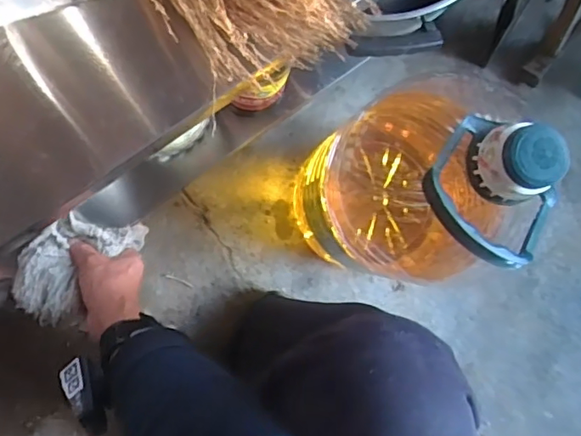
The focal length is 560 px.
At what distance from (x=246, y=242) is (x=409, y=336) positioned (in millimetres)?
447

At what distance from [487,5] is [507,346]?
0.501m

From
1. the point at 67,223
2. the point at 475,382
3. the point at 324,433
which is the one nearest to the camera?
the point at 324,433

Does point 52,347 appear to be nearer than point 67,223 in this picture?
No

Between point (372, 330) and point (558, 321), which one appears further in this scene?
point (558, 321)

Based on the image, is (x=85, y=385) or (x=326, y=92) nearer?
(x=85, y=385)

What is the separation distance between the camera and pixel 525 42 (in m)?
0.818

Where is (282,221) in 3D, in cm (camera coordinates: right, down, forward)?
(-1.2, 0.4, 77.1)

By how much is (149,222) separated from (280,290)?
20.4cm

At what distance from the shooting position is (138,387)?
428mm

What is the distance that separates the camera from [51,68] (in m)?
0.419

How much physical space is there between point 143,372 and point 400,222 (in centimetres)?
38.4

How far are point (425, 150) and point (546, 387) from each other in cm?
40.2

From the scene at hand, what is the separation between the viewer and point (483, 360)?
0.818 m

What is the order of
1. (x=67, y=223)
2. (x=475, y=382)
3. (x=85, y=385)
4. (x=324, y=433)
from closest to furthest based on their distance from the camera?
(x=324, y=433) < (x=85, y=385) < (x=67, y=223) < (x=475, y=382)

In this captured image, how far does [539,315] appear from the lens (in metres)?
0.817

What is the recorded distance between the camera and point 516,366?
0.815 metres

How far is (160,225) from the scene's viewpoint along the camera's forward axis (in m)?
0.761

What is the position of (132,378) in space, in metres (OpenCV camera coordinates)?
(-0.124, 0.126, 0.441)

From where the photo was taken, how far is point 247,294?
759 mm

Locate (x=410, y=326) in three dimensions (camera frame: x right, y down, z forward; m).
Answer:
(0.077, 0.069, 0.363)

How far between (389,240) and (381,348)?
1.235ft

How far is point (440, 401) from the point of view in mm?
323
